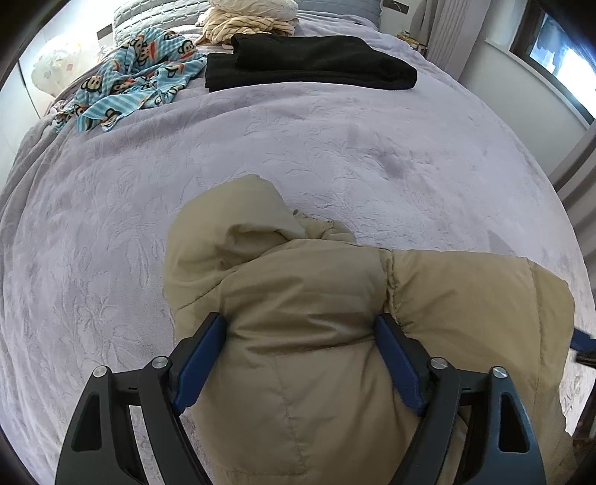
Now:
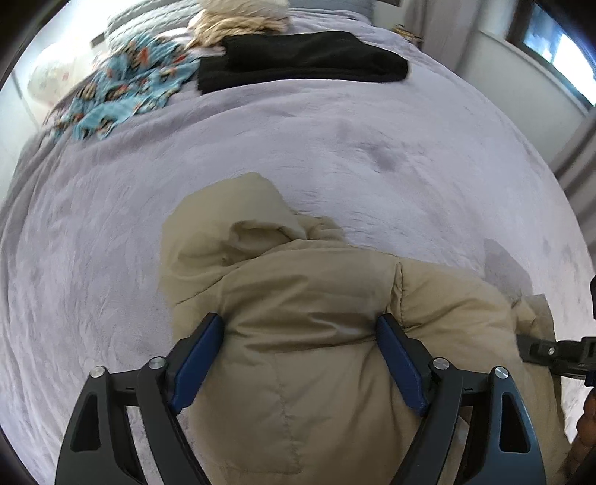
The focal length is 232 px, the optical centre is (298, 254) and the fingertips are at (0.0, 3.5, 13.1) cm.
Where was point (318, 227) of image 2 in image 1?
[328, 231]
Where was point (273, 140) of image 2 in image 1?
[283, 142]
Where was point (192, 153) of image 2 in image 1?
[199, 152]
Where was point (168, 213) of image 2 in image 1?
[173, 211]
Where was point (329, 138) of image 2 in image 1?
[339, 143]
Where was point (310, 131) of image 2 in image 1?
[320, 135]
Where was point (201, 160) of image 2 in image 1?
[208, 159]
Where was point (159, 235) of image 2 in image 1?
[164, 234]
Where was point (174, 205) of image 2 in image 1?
[180, 203]
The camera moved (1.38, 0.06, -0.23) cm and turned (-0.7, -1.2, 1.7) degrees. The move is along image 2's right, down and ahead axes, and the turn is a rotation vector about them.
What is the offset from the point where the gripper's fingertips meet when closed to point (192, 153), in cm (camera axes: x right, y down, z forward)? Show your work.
Match in image 1: (199, 152)
Lens distortion: too large to triangulate
Depth by eye ≈ 26.1 cm
Right of the camera ≈ -13.9 cm
Down from the camera ≈ -13.1 cm
Offset = (right, down, depth) − fingertips = (-13.9, -13.1, 26.1) − (0.0, 3.5, 13.1) = (-13.9, -16.6, 13.0) cm
Is that point where the fingertips would close? no
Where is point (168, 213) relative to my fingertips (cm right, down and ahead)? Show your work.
Match in image 1: (173, 211)
Lens distortion: too large to triangulate
Depth by eye ≈ 21.7 cm
Right of the camera ≈ -13.9 cm
Down from the camera ≈ -4.3 cm
Offset = (right, down, depth) − fingertips = (-13.9, -4.3, 21.7) − (0.0, 3.5, 13.1) = (-13.9, -7.8, 8.6) cm
Is that point where the fingertips would close? no
